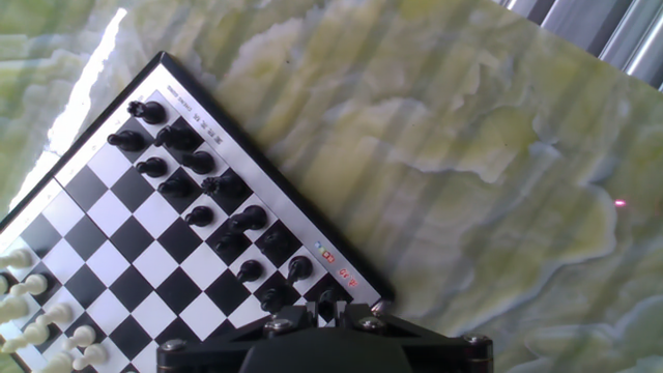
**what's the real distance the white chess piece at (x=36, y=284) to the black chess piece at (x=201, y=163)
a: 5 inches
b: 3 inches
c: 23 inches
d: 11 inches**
a

